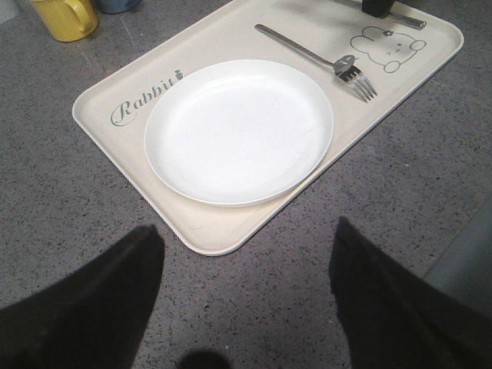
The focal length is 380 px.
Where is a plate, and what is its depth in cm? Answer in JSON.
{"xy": [238, 132], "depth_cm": 38.0}
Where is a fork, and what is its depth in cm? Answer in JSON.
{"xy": [347, 72], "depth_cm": 39.4}
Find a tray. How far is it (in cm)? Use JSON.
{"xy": [398, 57], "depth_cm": 41.9}
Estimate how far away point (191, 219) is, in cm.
33.1
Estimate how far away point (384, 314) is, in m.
0.084
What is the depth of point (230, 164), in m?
0.357
